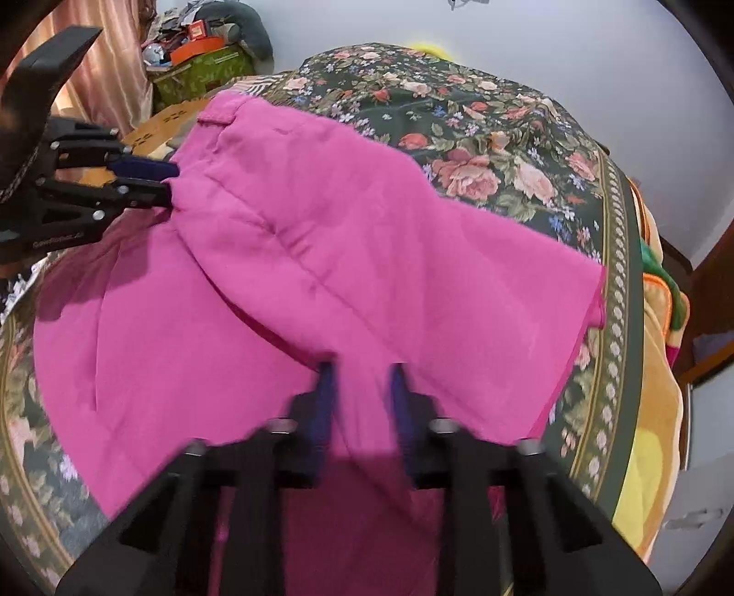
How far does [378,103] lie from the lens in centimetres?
26.5

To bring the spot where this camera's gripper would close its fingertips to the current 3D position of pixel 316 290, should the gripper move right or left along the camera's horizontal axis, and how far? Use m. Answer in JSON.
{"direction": "left", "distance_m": 0.020}

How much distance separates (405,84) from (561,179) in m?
0.347

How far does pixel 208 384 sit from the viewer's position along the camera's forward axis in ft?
0.360

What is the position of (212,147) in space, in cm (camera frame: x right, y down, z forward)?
(-11.0, -11.8, 16.9)

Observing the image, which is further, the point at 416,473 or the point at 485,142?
the point at 485,142

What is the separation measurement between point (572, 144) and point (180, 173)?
0.485 meters

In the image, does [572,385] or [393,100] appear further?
[393,100]

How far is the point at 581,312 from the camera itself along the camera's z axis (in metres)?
0.123

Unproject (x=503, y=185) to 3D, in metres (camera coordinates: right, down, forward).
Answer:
(0.134, -0.110, 0.220)

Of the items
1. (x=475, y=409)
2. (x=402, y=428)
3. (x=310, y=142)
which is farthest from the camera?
(x=310, y=142)

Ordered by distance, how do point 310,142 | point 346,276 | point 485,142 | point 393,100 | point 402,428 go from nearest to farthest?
point 402,428, point 346,276, point 310,142, point 485,142, point 393,100

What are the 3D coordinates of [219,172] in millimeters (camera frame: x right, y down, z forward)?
(-91, -87, 156)

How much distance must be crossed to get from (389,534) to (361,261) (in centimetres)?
12.5

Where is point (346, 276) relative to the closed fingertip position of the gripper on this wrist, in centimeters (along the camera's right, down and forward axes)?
(-0.7, -5.0, 0.3)

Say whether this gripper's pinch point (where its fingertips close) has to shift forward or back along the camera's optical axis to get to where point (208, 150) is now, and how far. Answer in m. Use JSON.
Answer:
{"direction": "forward", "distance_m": 0.040}

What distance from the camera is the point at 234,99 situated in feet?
0.582

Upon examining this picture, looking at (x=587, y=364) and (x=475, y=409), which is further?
(x=587, y=364)

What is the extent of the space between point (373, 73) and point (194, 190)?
494mm

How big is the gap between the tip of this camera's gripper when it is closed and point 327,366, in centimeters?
2.3

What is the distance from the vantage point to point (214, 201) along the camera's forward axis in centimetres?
14.6

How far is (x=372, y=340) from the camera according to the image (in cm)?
12.4

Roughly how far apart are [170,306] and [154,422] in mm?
61

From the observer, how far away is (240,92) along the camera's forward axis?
2.275 feet

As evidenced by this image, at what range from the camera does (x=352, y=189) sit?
0.478ft

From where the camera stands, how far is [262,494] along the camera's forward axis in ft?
0.167
